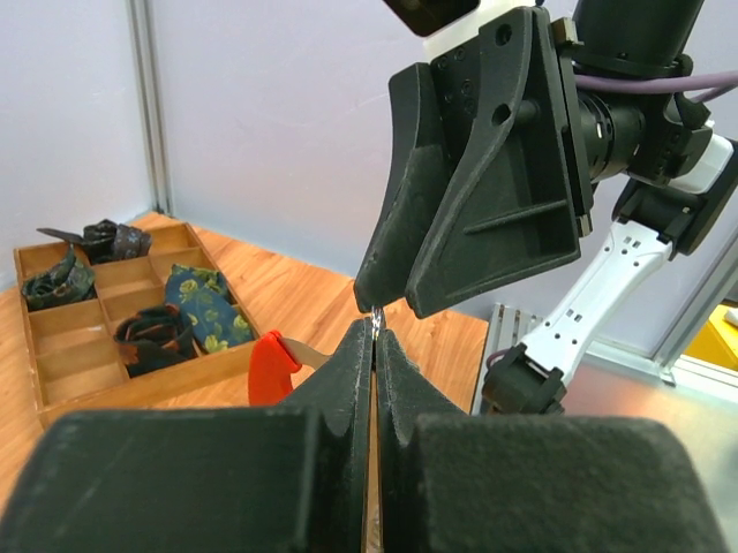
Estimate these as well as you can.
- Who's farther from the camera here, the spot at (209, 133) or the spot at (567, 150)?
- The spot at (209, 133).
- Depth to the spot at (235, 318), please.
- Approximately 644 millimeters.
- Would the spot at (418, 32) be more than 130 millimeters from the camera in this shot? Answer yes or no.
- Yes.
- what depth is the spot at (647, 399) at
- Approximately 700 millimeters.
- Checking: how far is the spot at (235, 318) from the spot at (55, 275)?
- Approximately 250 millimeters.
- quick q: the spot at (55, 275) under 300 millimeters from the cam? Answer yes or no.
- No.
